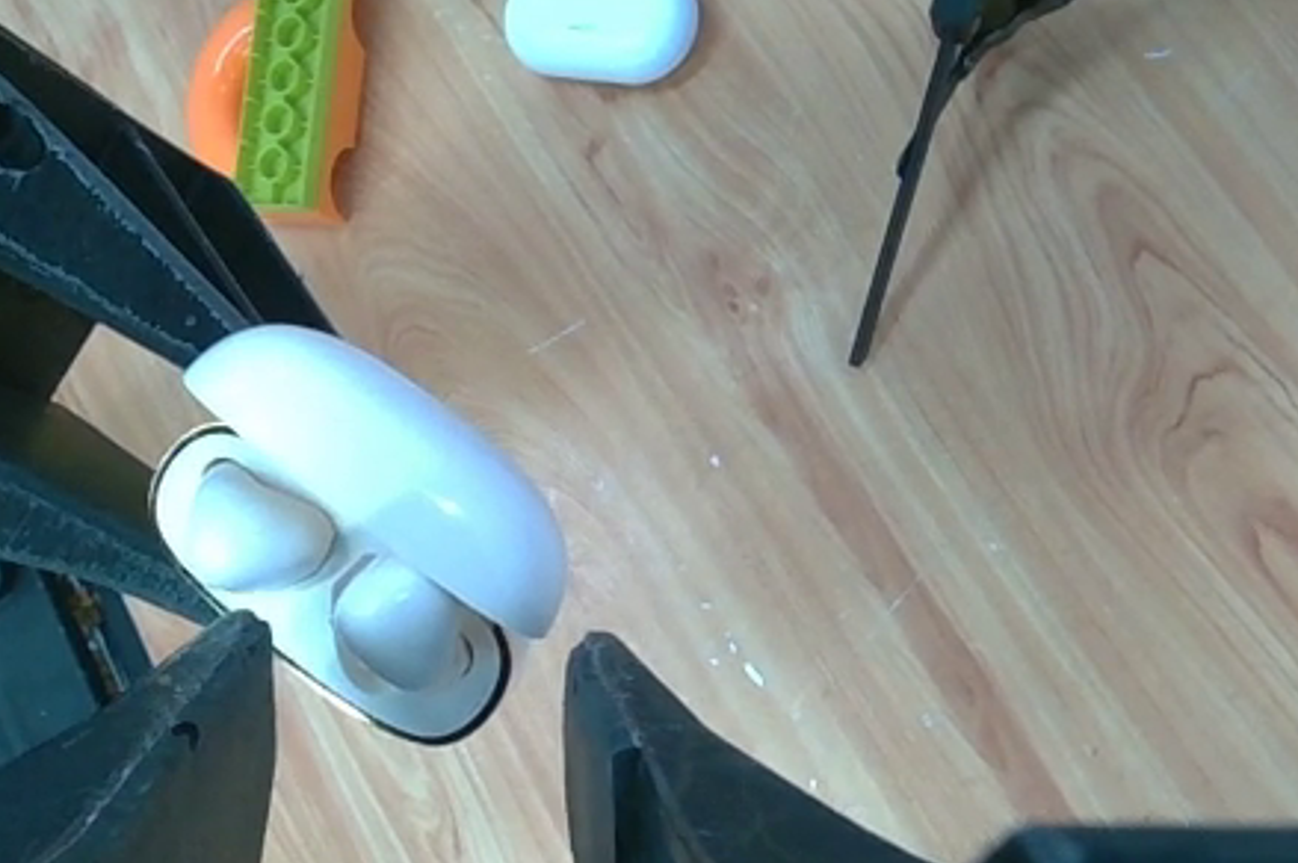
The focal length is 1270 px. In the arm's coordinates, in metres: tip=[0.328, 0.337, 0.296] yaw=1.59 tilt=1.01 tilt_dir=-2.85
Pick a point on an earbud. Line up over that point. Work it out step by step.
Earbud: at (255, 533)
Going straight down, the gripper lands at: (445, 639)
Offset right in the picture ≈ -0.020 m
Offset up in the picture ≈ 0.013 m
Picture right, in the arm's axes = (cos(yaw), sin(yaw)) = (cos(1.59), sin(1.59)) = (-0.019, 1.000)
Picture up, in the arm's axes = (-sin(yaw), cos(yaw)) = (-1.000, -0.019)
Move = offset right × picture right + offset up × picture up = -0.020 × (-0.019, 1.000) + 0.013 × (-1.000, -0.019) = (-0.013, -0.020) m
New position = tip + move = (0.328, 0.337) + (-0.013, -0.020) = (0.315, 0.317) m
Length of the move = √((-0.013)² + (-0.020)²) = 0.024 m
Lined up to begin with (within 0.02 m)? 0.024 ≥ 0.02, so no
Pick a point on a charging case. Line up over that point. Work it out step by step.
Charging case: at (335, 430)
Going straight down, the gripper lands at: (445, 639)
Offset right in the picture ≈ -0.004 m
Offset up in the picture ≈ 0.024 m
Picture right, in the arm's axes = (cos(yaw), sin(yaw)) = (cos(1.59), sin(1.59)) = (-0.019, 1.000)
Picture up, in the arm's axes = (-sin(yaw), cos(yaw)) = (-1.000, -0.019)
Move = offset right × picture right + offset up × picture up = -0.004 × (-0.019, 1.000) + 0.024 × (-1.000, -0.019) = (-0.024, -0.004) m
New position = tip + move = (0.328, 0.337) + (-0.024, -0.004) = (0.304, 0.333) m
Length of the move = √((-0.024)² + (-0.004)²) = 0.024 m
Lined up to begin with (within 0.02 m)? 0.024 ≥ 0.02, so no
